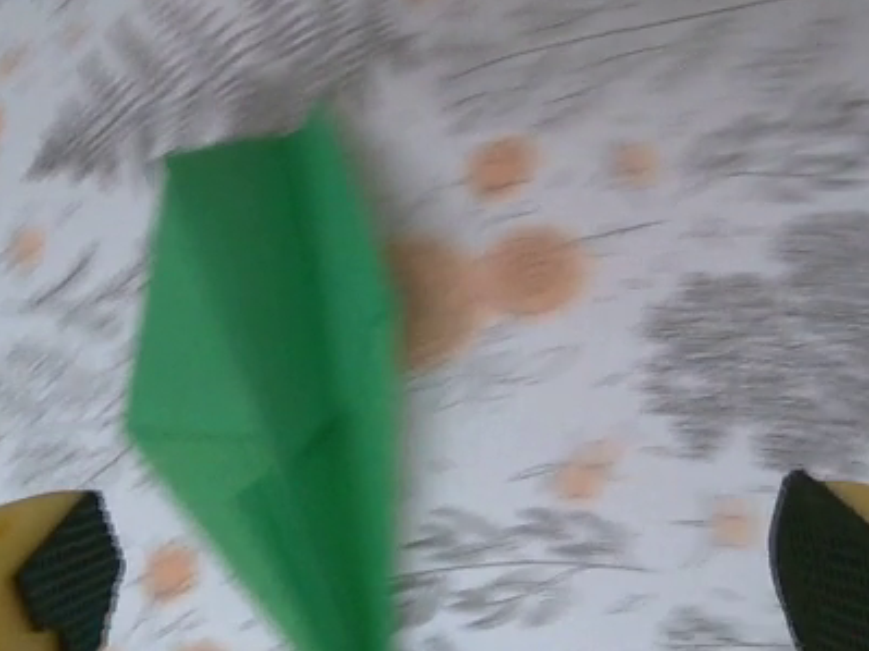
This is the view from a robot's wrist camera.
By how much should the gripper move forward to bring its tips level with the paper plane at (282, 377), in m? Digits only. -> 0.148
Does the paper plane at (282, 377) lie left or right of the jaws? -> left
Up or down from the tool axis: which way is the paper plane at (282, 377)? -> down
